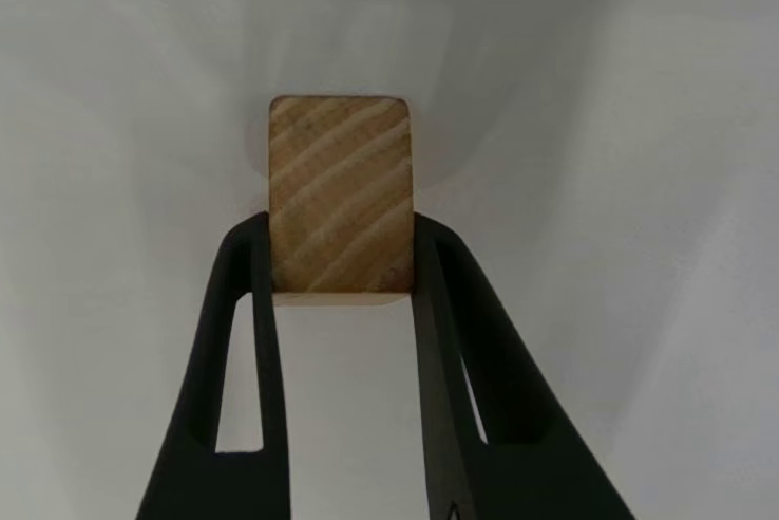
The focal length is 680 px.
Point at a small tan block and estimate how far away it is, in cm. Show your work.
Position in the image: (339, 190)
Opposite edges: (340, 96), (340, 295)
Span in the image = 295 - 96 = 199 px
Actual span: about 3.4 cm
Depth = focal length * actual span / span in the image = 680 * 3.4 / 199 = 11.6 cm
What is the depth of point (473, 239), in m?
0.14
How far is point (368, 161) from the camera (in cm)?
11.4
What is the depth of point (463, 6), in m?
0.11
